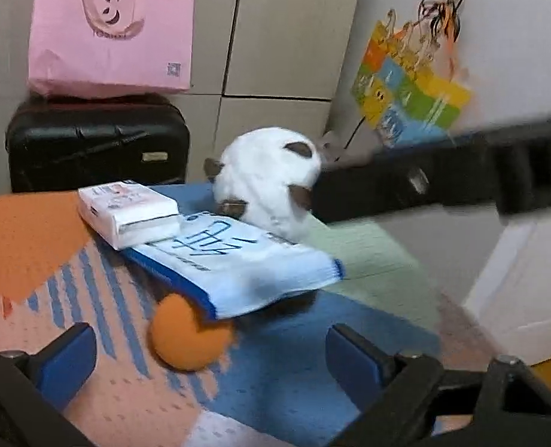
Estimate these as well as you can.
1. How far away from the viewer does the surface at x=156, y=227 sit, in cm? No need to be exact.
24 cm.
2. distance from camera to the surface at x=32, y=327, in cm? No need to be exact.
20 cm.
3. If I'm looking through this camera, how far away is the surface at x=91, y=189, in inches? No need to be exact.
11 in.
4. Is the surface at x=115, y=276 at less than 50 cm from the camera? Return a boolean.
True
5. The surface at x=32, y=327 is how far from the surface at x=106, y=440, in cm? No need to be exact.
8 cm.
